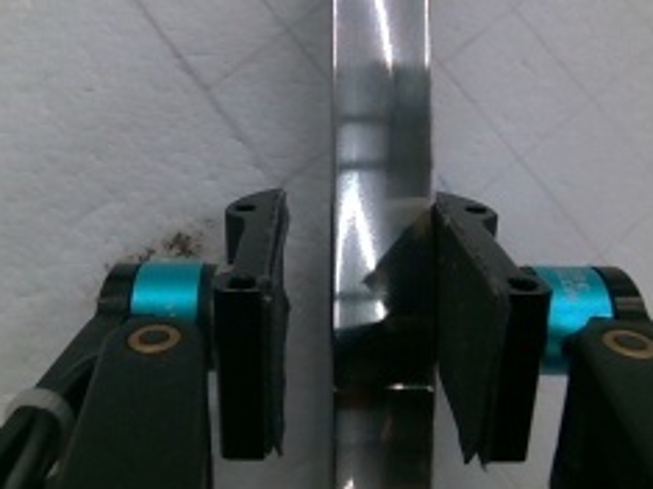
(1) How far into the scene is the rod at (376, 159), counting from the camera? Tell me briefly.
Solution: It's about 9.1 centimetres away.
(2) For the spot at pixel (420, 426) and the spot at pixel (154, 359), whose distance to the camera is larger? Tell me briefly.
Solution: The spot at pixel (420, 426), it's more distant.
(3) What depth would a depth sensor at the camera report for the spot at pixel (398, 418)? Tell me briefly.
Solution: The camera is 9.0 centimetres from the spot at pixel (398, 418).
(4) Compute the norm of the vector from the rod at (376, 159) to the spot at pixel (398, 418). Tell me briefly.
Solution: About 3.8 centimetres apart.
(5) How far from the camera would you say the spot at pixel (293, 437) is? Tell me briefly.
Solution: 10.9 centimetres from the camera.
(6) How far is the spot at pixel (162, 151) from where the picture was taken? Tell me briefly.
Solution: It's roughly 11.2 centimetres from the lens.
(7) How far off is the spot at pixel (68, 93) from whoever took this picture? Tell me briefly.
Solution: It's about 11.1 centimetres away.
